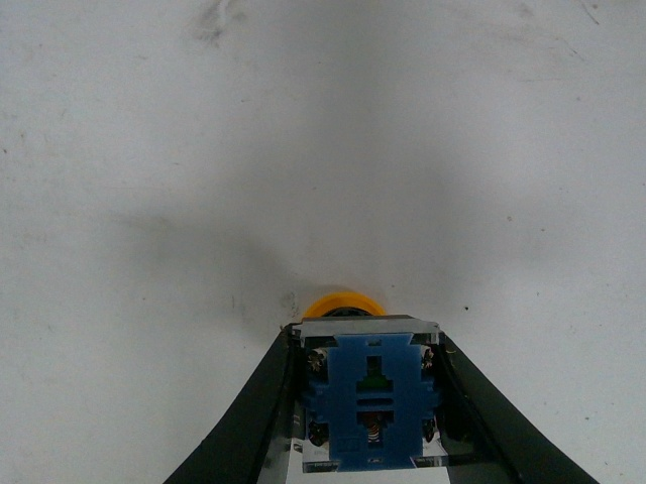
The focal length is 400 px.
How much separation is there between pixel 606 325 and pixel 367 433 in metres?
0.134

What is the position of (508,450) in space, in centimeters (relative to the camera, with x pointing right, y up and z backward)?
(3.0, -3.3, -6.5)

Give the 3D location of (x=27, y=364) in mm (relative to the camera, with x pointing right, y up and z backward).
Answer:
(-118, -47, -158)

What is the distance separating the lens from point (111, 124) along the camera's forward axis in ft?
0.543

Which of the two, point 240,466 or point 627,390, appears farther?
point 627,390

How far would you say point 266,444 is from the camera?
65 mm

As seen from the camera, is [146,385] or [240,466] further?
[146,385]

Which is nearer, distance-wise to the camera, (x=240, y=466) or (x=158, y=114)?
(x=240, y=466)

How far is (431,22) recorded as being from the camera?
17.2 centimetres

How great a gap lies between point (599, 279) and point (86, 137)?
22.1cm

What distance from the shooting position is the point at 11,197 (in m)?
0.163

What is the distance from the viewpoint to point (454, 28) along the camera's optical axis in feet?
0.564

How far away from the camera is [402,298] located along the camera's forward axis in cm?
16.3

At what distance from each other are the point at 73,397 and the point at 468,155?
0.188 meters

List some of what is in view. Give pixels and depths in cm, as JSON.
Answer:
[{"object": "yellow button", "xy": [345, 300], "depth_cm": 16.0}]

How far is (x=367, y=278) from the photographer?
0.535ft

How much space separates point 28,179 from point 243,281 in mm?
98

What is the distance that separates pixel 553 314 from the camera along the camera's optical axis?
0.539 ft
